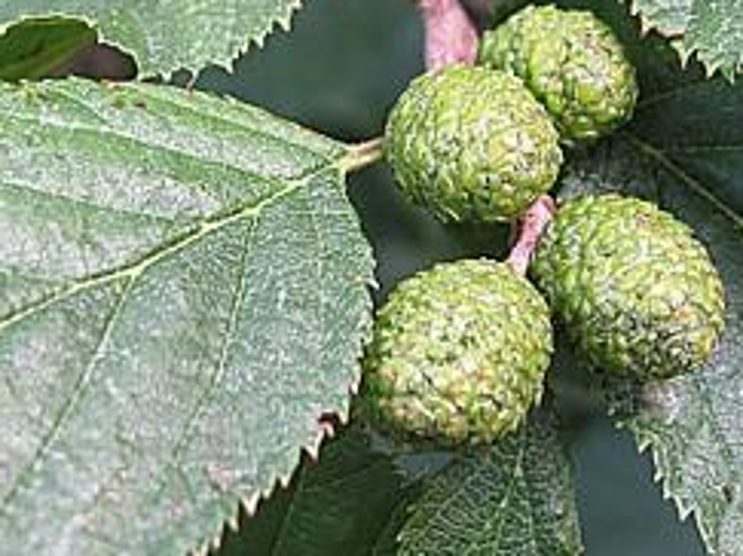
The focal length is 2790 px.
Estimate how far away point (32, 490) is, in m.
0.216
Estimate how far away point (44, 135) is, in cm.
23.2
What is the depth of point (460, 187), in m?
0.234
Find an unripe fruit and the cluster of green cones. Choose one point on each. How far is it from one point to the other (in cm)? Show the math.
Unripe fruit: at (457, 355), depth ≈ 22.3 cm
Cluster of green cones: at (564, 276), depth ≈ 23.3 cm
Gap in the image plane ≈ 1.1 cm
Depth gap = 23.3 − 22.3 = 1.0 cm
Distance = √(gap in the image plane² + depth gap²) = √(1.1² + 1.0²) = 1.5 cm
